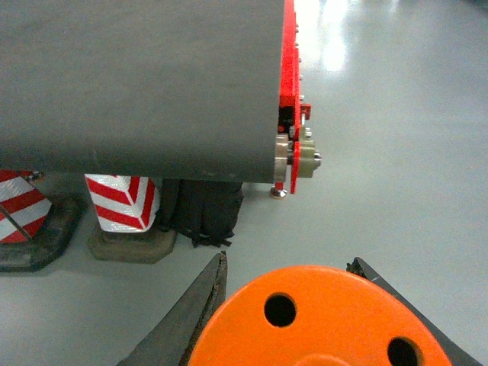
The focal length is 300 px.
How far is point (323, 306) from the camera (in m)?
0.06
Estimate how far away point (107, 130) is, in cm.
52.2
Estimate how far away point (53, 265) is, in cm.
122.9
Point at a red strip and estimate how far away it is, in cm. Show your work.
Location: (114, 194)
Edges: (87, 183), (128, 200)
Span in the image = √((128 - 87)² + (200 - 183)²) = 44 px
Physical span ≈ 15.0 cm
Distance = focal length × physical span / span in the image = 300 × 15.0 / 44 = 102.3 cm
